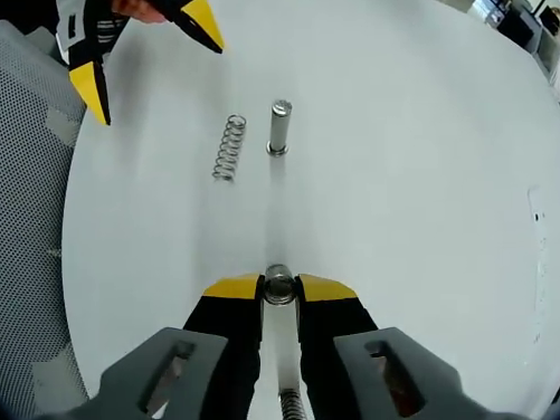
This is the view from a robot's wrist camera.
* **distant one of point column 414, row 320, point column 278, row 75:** point column 278, row 75
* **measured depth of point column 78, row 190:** 0.164 m
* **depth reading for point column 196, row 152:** 0.182 m
